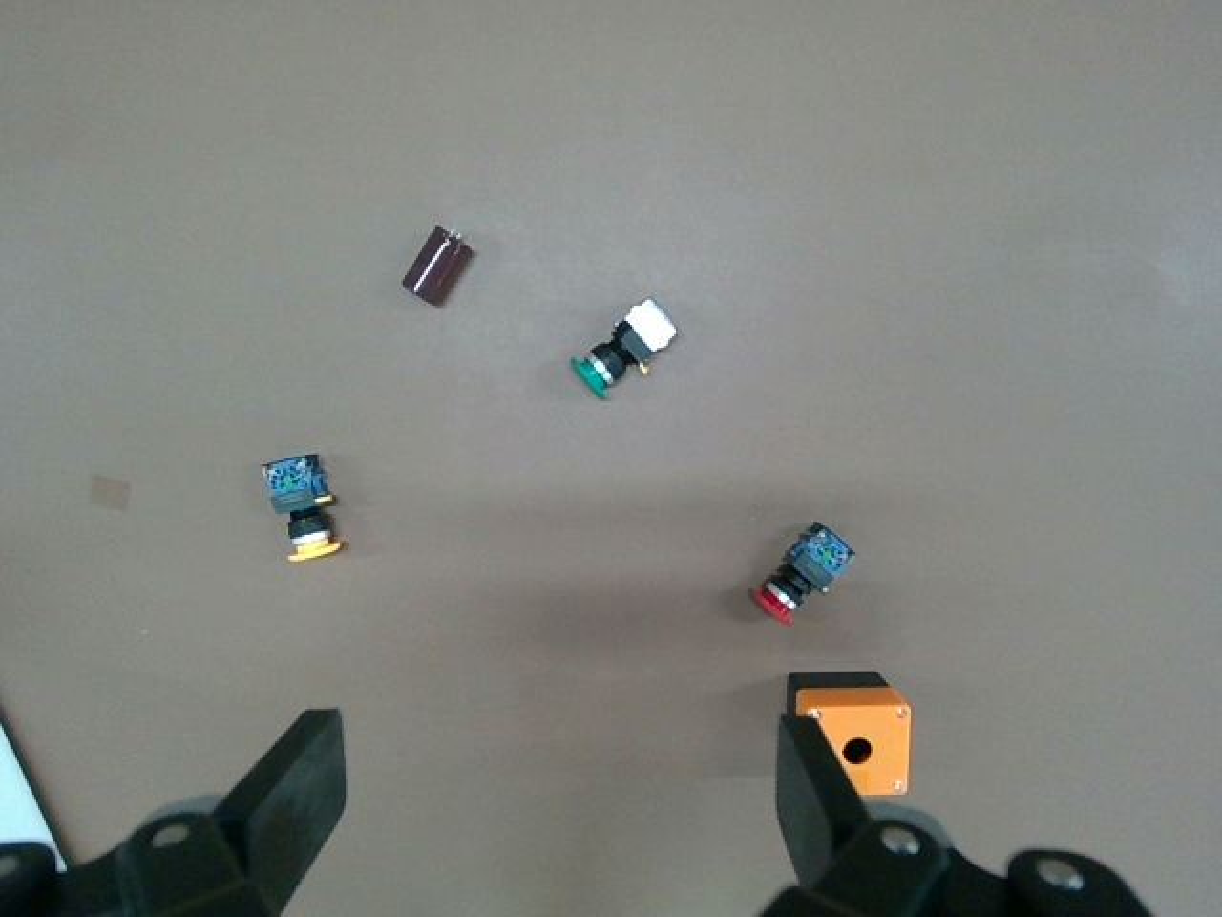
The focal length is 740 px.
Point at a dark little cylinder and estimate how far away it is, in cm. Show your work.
Position in the image: (440, 268)
Edge pixels: (419, 296), (456, 236)
Size in the image = √((456 − 419)² + (296 − 236)²) = 70 px
Real size ≈ 5.1 cm
Distance = focal length × real size / size in the image = 740 × 5.1 / 70 = 53.9 cm
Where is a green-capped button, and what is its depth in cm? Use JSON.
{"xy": [621, 350], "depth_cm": 54.5}
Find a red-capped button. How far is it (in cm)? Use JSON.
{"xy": [802, 572], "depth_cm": 56.3}
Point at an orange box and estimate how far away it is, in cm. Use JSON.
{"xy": [854, 728], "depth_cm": 54.6}
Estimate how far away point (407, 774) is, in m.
0.61
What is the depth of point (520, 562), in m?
0.59
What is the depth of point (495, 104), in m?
0.55
